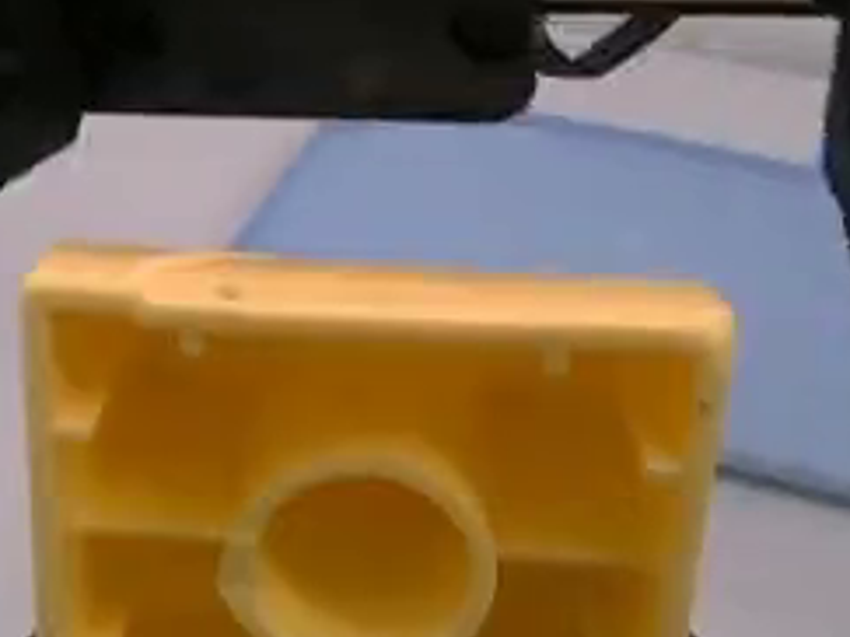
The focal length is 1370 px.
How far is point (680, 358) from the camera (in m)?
0.07
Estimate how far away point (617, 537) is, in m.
0.07
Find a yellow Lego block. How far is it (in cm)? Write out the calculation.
Location: (369, 519)
Edges: (40, 624), (687, 624)
Span in pixels = 687 - 40 = 647 px
True span ≈ 3.3 cm
Distance = focal length * true span / span in pixels = 1370 * 3.3 / 647 = 7.0 cm
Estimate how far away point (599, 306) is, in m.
0.07
